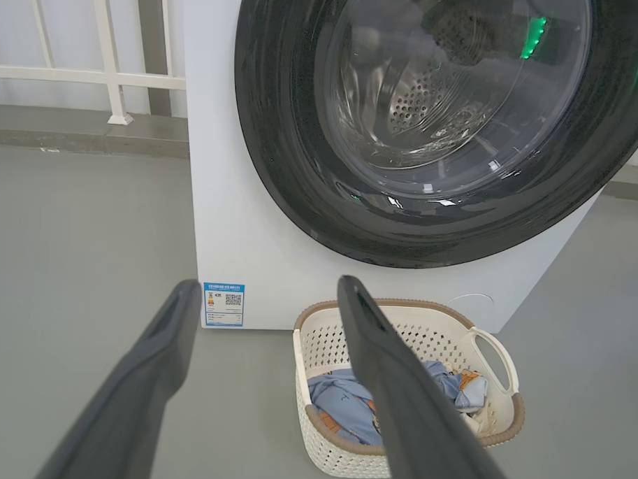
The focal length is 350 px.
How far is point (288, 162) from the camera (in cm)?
39.7
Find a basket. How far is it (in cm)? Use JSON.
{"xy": [437, 331], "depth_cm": 55.3}
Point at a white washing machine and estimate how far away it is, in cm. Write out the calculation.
Pixel: (424, 115)
Endpoints: (191, 157), (627, 157)
Span in the image = 627 - 191 = 436 px
True span ~ 51.7 cm
Depth = focal length * true span / span in the image = 350 * 51.7 / 436 = 41.5 cm
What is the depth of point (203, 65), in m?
0.354
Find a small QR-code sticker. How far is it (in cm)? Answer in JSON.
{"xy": [222, 295], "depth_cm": 55.1}
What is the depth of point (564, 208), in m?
0.431
